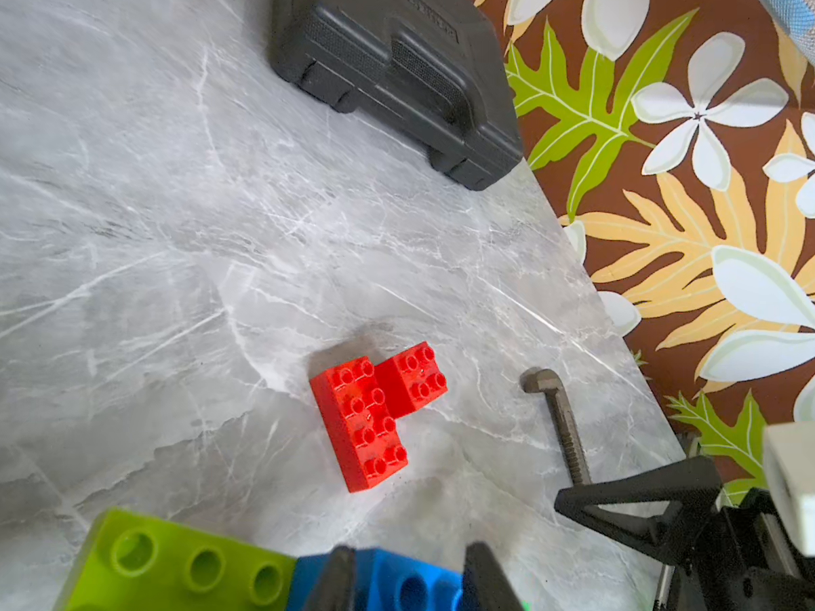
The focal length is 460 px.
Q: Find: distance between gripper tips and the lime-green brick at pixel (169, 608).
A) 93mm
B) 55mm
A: B)
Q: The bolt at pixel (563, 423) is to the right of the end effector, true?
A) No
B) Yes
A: B)
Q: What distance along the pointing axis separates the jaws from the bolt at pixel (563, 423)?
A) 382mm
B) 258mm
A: B)
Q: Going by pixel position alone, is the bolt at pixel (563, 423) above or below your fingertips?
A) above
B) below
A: A)
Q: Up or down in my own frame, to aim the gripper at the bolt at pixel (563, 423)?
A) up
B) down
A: B)
